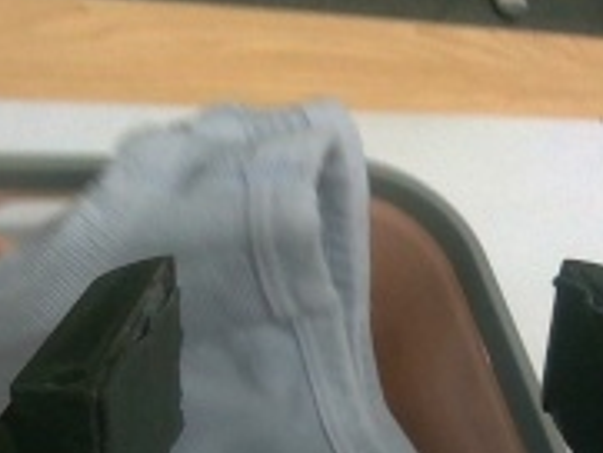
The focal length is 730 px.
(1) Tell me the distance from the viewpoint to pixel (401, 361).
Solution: About 0.252 m
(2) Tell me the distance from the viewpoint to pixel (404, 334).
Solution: About 0.248 m
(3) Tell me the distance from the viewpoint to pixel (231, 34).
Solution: About 0.409 m
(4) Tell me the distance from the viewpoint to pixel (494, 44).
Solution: About 0.477 m
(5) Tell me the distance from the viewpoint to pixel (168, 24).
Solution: About 0.399 m
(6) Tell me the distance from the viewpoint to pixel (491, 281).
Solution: About 0.214 m
